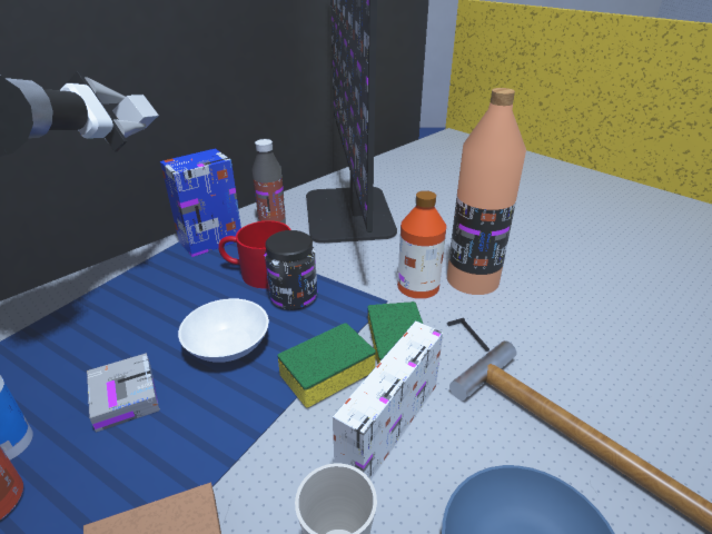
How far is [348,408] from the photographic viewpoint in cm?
49.5

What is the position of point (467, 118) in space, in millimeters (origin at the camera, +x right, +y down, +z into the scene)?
(320, -425, 1418)

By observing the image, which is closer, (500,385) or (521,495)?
(521,495)

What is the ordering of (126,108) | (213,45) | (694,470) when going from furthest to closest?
(213,45), (126,108), (694,470)

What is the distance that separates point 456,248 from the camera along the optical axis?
0.782m

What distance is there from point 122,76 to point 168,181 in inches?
9.19

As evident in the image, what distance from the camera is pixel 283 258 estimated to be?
2.340 ft

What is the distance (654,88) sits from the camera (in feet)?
3.471

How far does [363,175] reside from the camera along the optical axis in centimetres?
72.2

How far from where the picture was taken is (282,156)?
48.62 inches

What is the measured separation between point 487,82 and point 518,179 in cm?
73.2

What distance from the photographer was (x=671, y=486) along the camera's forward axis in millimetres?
501

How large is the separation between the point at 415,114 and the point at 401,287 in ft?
2.952

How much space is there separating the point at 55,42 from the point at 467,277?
771mm

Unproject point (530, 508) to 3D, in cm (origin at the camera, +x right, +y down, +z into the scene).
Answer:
(17.5, 24.3, 49.9)

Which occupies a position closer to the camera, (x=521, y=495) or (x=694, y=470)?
(x=521, y=495)

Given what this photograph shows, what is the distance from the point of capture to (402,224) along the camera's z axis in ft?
2.482

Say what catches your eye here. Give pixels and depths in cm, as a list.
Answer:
- box [121, 392]: 59.9 cm
- bottle [422, 248]: 74.2 cm
- bowl [224, 329]: 72.5 cm
